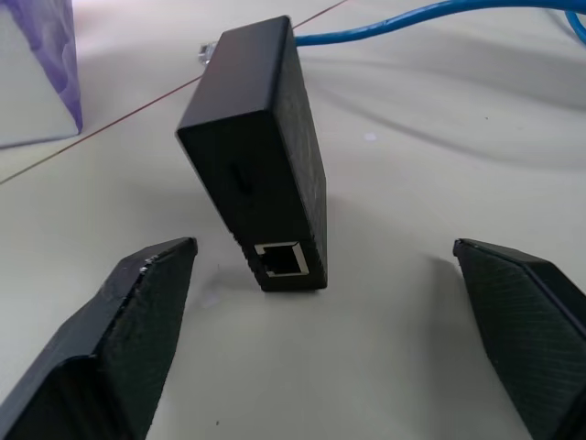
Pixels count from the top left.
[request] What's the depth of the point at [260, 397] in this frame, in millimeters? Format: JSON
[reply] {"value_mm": 84}
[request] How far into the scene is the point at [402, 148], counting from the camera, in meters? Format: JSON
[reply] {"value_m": 0.138}
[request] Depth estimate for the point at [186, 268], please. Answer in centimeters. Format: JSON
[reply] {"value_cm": 9.4}
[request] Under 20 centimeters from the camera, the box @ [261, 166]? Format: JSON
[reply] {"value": true}
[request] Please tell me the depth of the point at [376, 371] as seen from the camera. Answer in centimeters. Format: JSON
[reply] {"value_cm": 8.6}
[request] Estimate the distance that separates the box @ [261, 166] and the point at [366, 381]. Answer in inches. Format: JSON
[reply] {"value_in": 2.2}
